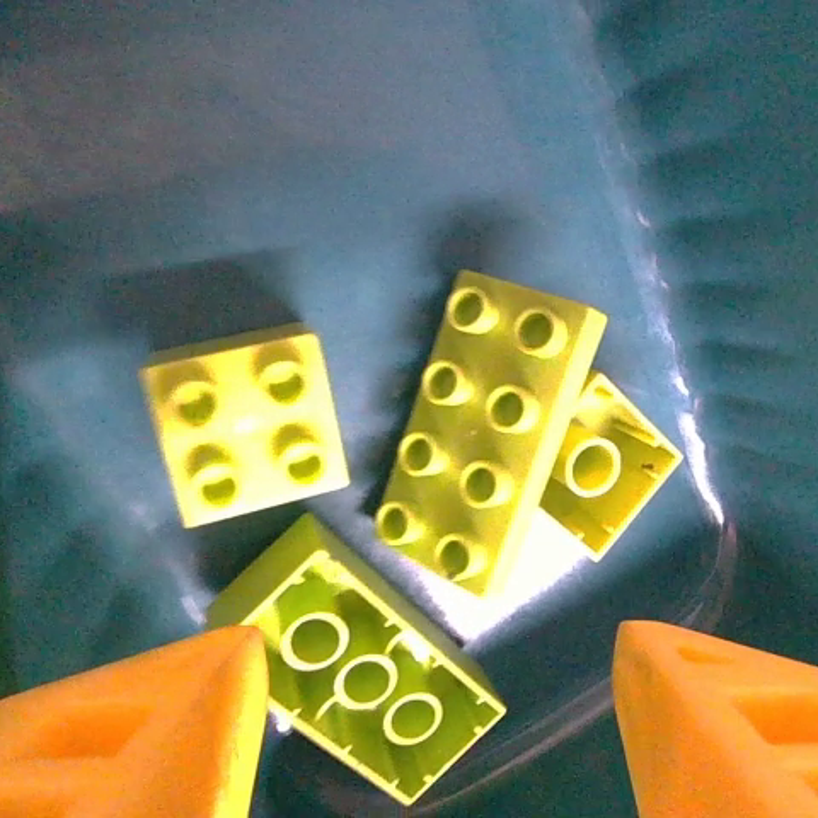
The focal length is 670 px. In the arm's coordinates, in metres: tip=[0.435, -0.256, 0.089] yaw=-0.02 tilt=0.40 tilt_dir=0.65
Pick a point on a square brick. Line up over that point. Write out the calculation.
Square brick: pixel (239, 421)
Going straight down, the gripper lands at: (352, 506)
Error right in the picture ≈ -0.024 m
Error up in the picture ≈ 0.028 m
Picture right, in the arm's axes = (cos(yaw), sin(yaw)) = (cos(-0.02), sin(-0.02)) = (1.000, -0.020)
Picture up, in the arm's axes = (-sin(yaw), cos(yaw)) = (0.020, 1.000)
Move = error right × picture right + error up × picture up = -0.024 × (1.000, -0.020) + 0.028 × (0.020, 1.000) = (-0.023, 0.028) m
Target = tip + move = (0.435, -0.256) + (-0.023, 0.028) = (0.412, -0.228) m
Distance to move = √((-0.023)² + 0.028²) = 0.036 m
Already lined up (within 0.02 m)? 0.036 ≥ 0.02, so no
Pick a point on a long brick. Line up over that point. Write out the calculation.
Long brick: pixel (491, 432)
Going straight down, the gripper lands at: (352, 506)
Error right in the picture ≈ 0.025 m
Error up in the picture ≈ 0.020 m
Picture right, in the arm's axes = (cos(yaw), sin(yaw)) = (cos(-0.02), sin(-0.02)) = (1.000, -0.020)
Picture up, in the arm's axes = (-sin(yaw), cos(yaw)) = (0.020, 1.000)
Move = error right × picture right + error up × picture up = 0.025 × (1.000, -0.020) + 0.020 × (0.020, 1.000) = (0.025, 0.019) m
Target = tip + move = (0.435, -0.256) + (0.025, 0.019) = (0.460, -0.237) m
Distance to move = √(0.025² + 0.019²) = 0.031 m
Already lined up (within 0.02 m)? 0.031 ≥ 0.02, so no
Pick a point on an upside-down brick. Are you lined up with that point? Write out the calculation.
Upside-down brick: pixel (363, 684)
Going straight down, the gripper lands at: (352, 506)
Error right in the picture ≈ -0.002 m
Error up in the picture ≈ -0.035 m
Picture right, in the arm's axes = (cos(yaw), sin(yaw)) = (cos(-0.02), sin(-0.02)) = (1.000, -0.020)
Picture up, in the arm's axes = (-sin(yaw), cos(yaw)) = (0.020, 1.000)
Move = error right × picture right + error up × picture up = -0.002 × (1.000, -0.020) + (-0.035) × (0.020, 1.000) = (-0.003, -0.035) m
Target = tip + move = (0.435, -0.256) + (-0.003, -0.035) = (0.432, -0.291) m
Distance to move = √((-0.003)² + (-0.035)²) = 0.035 m
Lined up (within 0.02 m)? 0.035 ≥ 0.02, so no
